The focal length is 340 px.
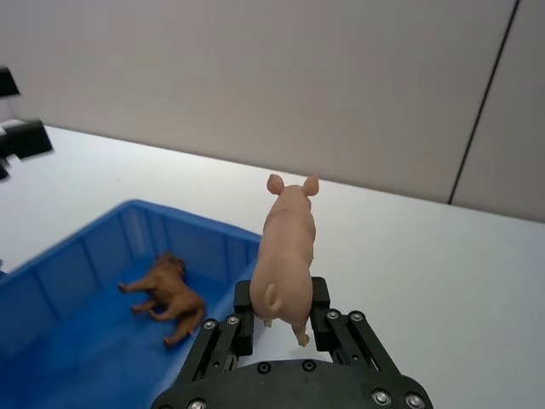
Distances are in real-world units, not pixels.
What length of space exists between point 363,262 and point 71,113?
2.220 ft

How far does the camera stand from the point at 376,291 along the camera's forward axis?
1.151 feet

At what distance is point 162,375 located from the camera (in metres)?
0.268

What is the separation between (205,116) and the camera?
593mm

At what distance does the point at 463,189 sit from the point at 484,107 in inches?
4.64

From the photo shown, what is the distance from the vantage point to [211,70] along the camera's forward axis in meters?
0.545

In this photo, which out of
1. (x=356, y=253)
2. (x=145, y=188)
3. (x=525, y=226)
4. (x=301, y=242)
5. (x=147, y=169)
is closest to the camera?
(x=301, y=242)

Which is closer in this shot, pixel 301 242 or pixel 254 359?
pixel 301 242

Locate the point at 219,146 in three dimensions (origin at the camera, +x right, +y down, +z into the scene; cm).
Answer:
(-9.5, -10.6, 61.6)

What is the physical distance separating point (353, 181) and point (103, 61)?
500mm

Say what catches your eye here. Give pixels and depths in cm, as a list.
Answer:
- pig (287, 256): 15.0 cm

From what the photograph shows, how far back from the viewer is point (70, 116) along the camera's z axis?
2.353ft

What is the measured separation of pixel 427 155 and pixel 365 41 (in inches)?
7.14

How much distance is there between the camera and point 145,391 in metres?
0.258

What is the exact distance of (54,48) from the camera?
25.03 inches

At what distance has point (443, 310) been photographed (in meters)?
0.330

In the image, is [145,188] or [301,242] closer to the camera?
[301,242]

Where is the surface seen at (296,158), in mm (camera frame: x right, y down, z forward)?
(43, -79, 568)
